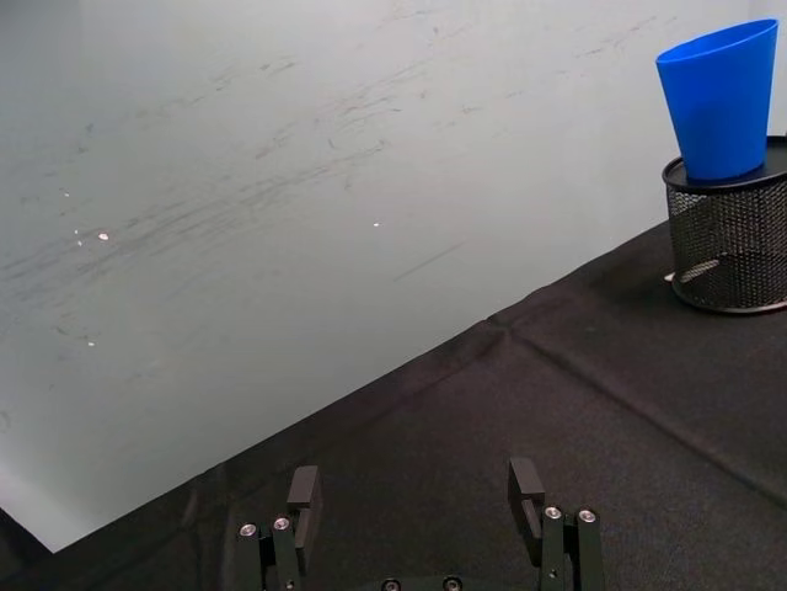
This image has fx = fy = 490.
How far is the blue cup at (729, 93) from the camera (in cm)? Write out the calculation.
Actual size ≈ 9.2 cm
Edges: (713, 32), (751, 171)
Apparent size = √((751 − 713)² + (171 − 32)²) = 144 px
Depth = focal length × actual size ÷ apparent size = 490 × 9.2 ÷ 144 = 31.3 cm
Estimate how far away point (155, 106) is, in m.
0.57
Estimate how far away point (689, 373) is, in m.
0.30
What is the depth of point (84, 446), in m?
0.65
